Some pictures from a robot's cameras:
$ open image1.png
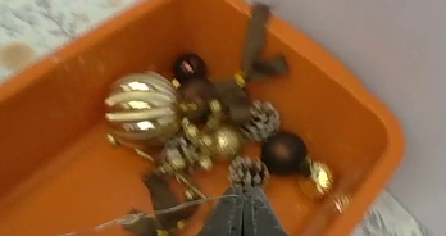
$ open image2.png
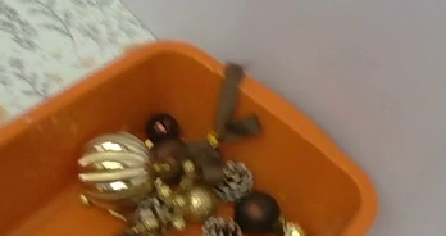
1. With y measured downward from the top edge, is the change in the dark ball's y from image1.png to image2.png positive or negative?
Positive.
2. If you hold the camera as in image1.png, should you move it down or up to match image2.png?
Up.
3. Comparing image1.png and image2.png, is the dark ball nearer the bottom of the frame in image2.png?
Yes.
